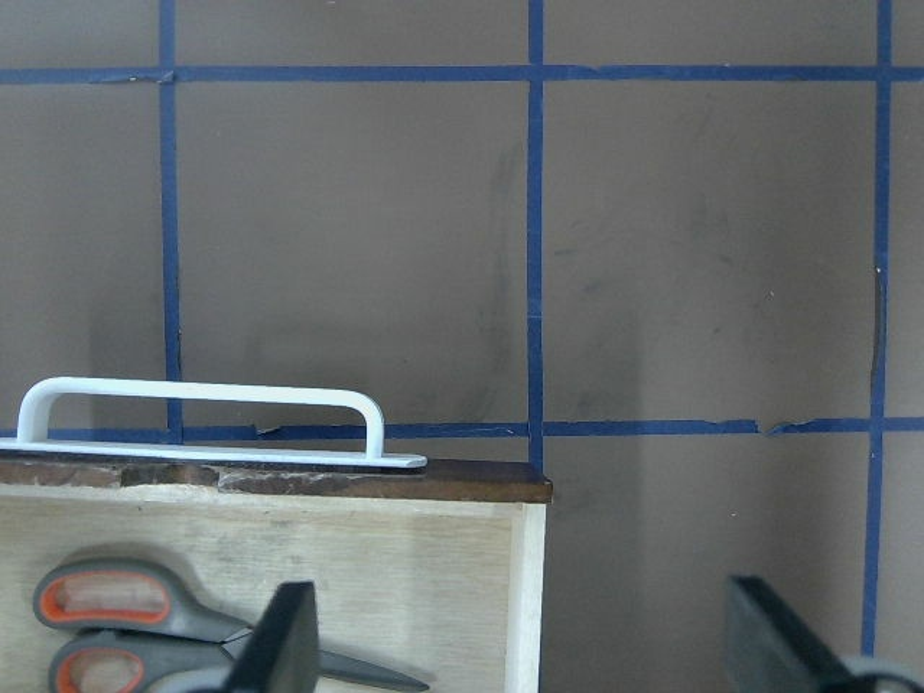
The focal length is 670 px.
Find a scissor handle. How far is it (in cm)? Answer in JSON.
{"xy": [94, 592], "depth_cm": 33.2}
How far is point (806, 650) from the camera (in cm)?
11.3
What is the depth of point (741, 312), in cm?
46.2
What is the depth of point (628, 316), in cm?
46.0
